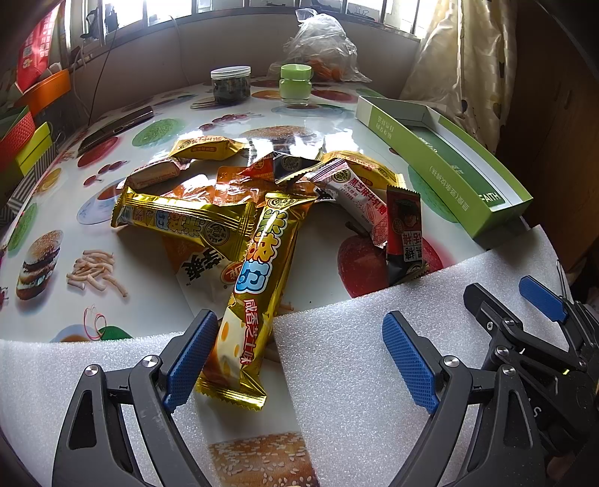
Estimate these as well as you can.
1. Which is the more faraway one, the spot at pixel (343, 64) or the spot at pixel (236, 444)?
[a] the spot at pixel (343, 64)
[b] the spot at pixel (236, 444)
a
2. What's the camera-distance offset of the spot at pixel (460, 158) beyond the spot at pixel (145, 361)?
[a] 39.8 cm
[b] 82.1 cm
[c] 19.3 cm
c
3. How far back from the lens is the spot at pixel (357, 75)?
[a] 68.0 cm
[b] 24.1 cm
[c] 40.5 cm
c
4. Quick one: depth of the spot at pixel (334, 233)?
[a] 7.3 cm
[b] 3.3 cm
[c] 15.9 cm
c
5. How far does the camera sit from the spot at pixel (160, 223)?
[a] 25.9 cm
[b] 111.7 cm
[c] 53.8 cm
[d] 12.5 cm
d
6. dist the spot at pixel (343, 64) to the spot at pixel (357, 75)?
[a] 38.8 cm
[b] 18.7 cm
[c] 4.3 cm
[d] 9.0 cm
c
